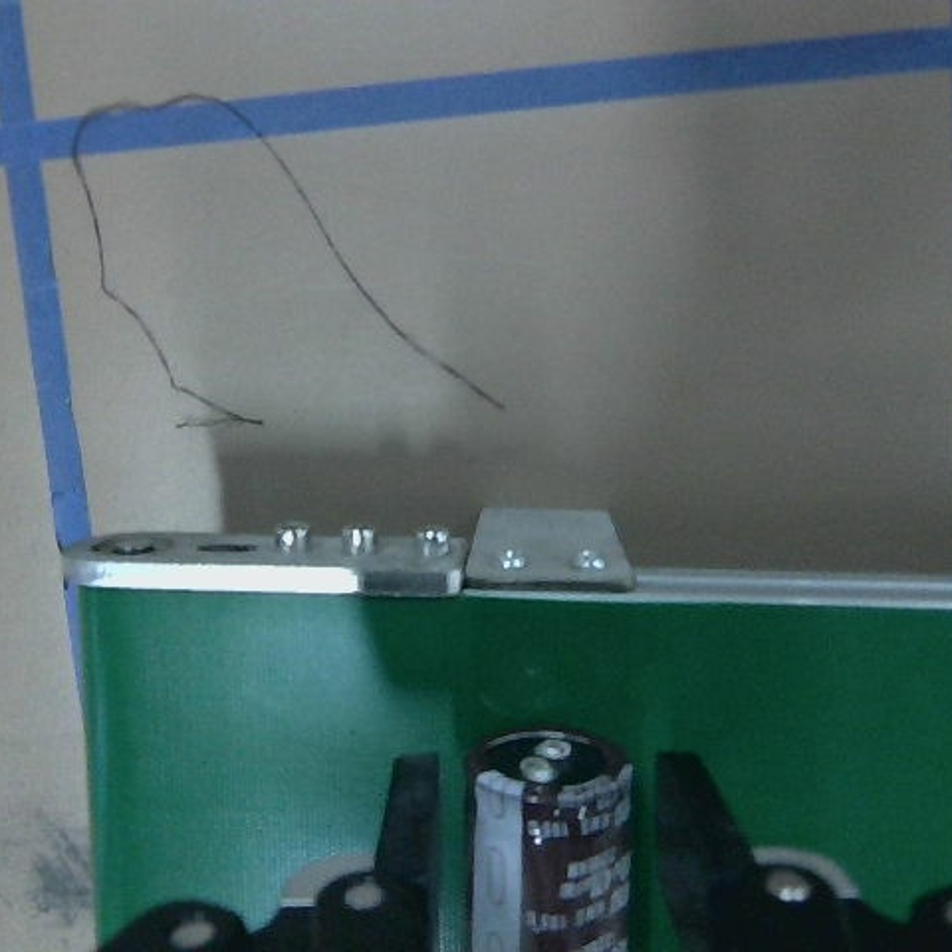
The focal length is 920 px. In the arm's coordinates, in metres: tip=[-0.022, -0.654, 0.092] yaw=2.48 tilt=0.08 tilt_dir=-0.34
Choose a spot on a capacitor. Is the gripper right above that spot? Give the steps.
Capacitor: pixel (552, 865)
Spot straight below the gripper: (544, 808)
Error right in the picture ≈ 0.001 m
Error up in the picture ≈ -0.003 m
Picture right, in the arm's axes = (cos(yaw), sin(yaw)) = (cos(2.48), sin(2.48)) = (-0.789, 0.614)
Picture up, in the arm's axes = (-sin(yaw), cos(yaw)) = (-0.614, -0.789)
Move = error right × picture right + error up × picture up = 0.001 × (-0.789, 0.614) + (-0.003) × (-0.614, -0.789) = (0.001, 0.003) m
Target = tip + move = (-0.022, -0.654) + (0.001, 0.003) = (-0.021, -0.651) m
Distance to move = √(0.001² + 0.003²) = 0.003 m
Lined up (within 0.02 m)? 0.003 < 0.02, so yes
